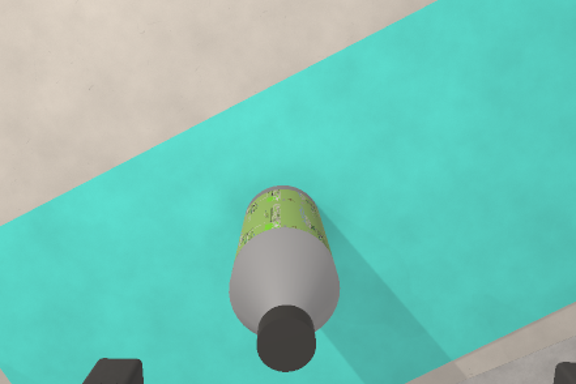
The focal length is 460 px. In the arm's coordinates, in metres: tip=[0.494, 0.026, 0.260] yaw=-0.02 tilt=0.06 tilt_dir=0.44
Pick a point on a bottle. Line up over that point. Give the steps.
Bottle: pixel (284, 277)
Going straight down, the gripper lands at: (294, 149)
Error right in the picture ≈ -0.012 m
Error up in the picture ≈ -0.047 m
Picture right, in the arm's axes = (cos(yaw), sin(yaw)) = (cos(-0.02), sin(-0.02)) = (1.000, -0.020)
Picture up, in the arm's axes = (-sin(yaw), cos(yaw)) = (0.020, 1.000)
Move = error right * picture right + error up * picture up = -0.012 * (1.000, -0.020) + (-0.047) * (0.020, 1.000) = (-0.013, -0.047) m
Goal = tip + move = (0.494, 0.026) + (-0.013, -0.047) = (0.481, -0.021) m
Length of the move = sqrt((-0.013)^2 + (-0.047)^2) = 0.049 m
Lined up before moving (within 0.02 m)? 0.049 >= 0.02, so no
